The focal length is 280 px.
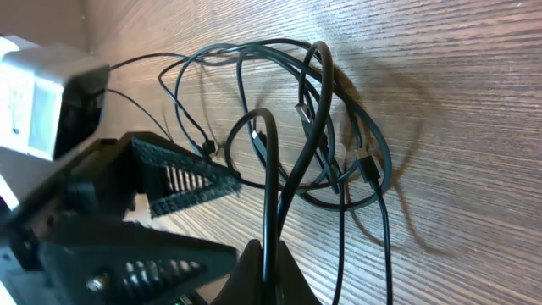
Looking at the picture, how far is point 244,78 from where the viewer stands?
270 mm

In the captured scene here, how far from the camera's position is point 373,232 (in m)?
0.193

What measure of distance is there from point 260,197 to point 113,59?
52.4 cm

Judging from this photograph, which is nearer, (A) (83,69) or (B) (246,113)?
(A) (83,69)

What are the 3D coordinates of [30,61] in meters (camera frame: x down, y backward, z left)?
(-0.036, -0.108, 0.094)

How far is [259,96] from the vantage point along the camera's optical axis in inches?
10.12

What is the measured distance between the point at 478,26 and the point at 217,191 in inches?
6.99

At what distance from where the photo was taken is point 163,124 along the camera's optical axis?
0.443 m

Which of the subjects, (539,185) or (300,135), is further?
(300,135)

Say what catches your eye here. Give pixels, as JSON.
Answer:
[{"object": "cables", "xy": [314, 145]}]

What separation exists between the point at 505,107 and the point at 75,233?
0.198m

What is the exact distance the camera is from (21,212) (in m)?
0.122

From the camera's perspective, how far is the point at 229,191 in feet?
0.653

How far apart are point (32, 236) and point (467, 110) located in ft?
0.703

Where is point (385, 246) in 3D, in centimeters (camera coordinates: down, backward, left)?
(6.3, -18.4, -7.9)

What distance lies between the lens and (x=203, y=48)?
31.2 centimetres

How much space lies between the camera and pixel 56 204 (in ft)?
0.441

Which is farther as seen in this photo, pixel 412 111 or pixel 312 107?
pixel 312 107
